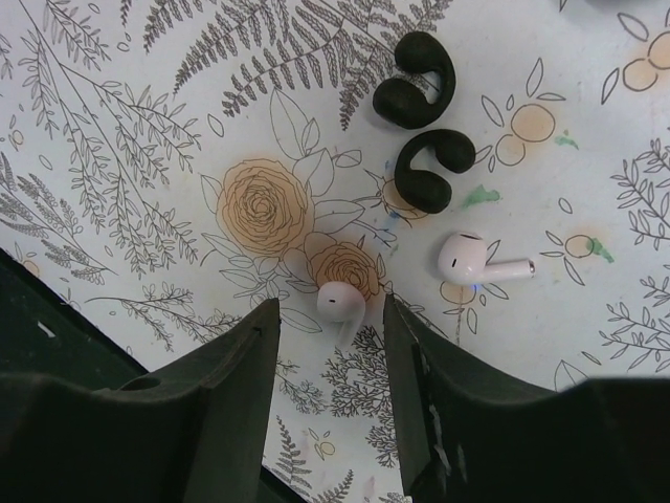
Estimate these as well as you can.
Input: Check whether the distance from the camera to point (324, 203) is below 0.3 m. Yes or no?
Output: yes
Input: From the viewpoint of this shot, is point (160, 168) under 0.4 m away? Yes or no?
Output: yes
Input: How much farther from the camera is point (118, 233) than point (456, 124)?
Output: about 0.053 m
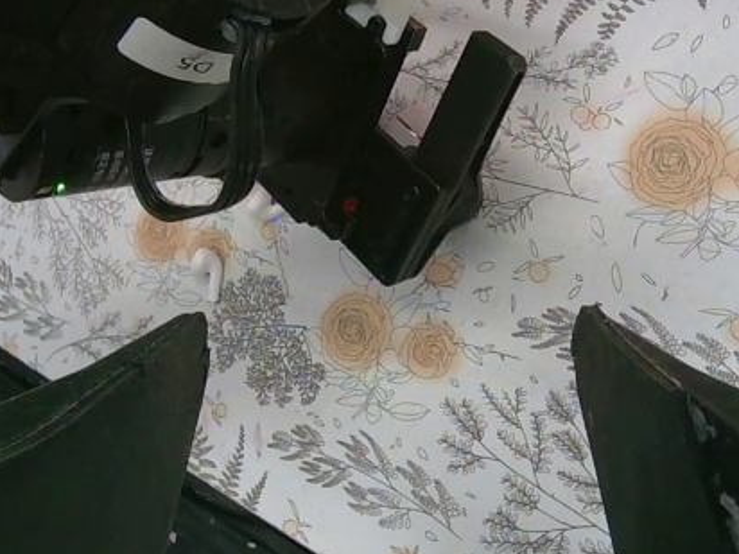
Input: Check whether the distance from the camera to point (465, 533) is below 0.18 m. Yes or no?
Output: no
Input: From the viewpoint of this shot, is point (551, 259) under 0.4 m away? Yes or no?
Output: yes
